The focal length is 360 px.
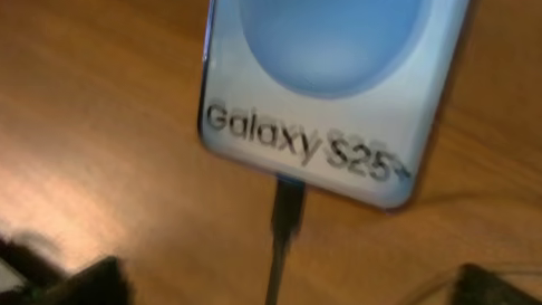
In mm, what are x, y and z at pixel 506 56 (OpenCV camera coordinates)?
(234, -95, 341)

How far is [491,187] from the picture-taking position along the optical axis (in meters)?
0.321

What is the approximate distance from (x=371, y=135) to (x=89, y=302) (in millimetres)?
80

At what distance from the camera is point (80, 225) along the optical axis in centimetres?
42.1

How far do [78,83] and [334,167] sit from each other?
0.451 metres

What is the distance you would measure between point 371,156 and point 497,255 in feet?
0.930

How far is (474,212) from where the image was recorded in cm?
32.0

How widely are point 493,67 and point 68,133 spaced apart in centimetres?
48.2

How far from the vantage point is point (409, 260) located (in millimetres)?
326

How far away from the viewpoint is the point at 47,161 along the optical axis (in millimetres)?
451

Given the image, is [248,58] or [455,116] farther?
[455,116]

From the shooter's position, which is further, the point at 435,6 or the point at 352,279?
the point at 352,279

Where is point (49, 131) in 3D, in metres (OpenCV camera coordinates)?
(-0.271, -0.026, 0.460)

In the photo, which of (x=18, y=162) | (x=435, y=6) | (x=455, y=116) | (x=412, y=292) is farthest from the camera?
(x=18, y=162)

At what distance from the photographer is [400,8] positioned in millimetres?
94

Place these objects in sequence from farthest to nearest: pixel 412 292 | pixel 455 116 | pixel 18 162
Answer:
pixel 18 162 > pixel 455 116 > pixel 412 292

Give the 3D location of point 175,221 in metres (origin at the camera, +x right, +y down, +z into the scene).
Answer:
(-0.100, 0.073, 0.393)

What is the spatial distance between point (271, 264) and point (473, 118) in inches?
9.52

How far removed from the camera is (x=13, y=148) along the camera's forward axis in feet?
1.534

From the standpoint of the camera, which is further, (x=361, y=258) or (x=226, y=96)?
(x=361, y=258)

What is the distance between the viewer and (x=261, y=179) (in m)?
0.379

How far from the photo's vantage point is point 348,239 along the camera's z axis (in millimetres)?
344

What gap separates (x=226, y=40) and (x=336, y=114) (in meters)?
0.041
